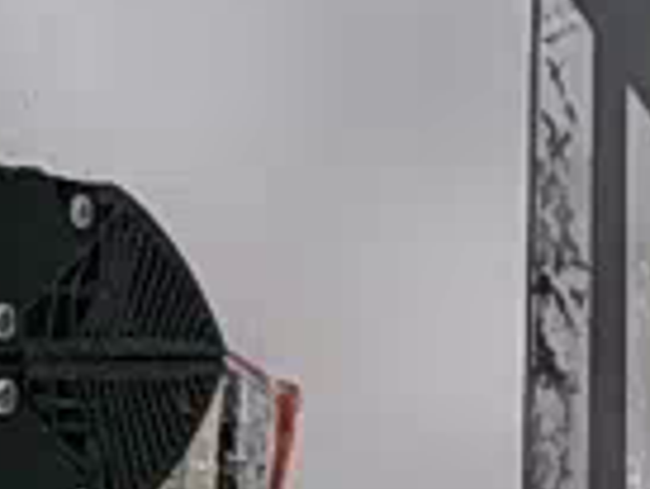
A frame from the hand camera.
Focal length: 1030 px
Give me the depth of the spot at pixel (638,197). Report lengths in millimetres. No need to be exact. Spell it out. Three thousand three hundred thirteen millimetres.
At what distance from the camera does the spot at pixel (619,168) appear in millimetres? No need to be exact. Spell it out. Three thousand one hundred seventy-five millimetres.
The spot at pixel (2,30) is how far from the spot at pixel (343,68) in millimetres? No need to be exact. Spell it out. One hundred seventy millimetres.
What's the 3D distance the spot at pixel (638,197) to the spot at pixel (168,78) in millimetres? No need to be exact. Spell it out. Three thousand one hundred fifty-two millimetres.
Please give distance of the spot at pixel (543,206) from the spot at pixel (619,168). Report lengths in millimetres. No need to be exact. Spell it out. Six hundred ninety-four millimetres.
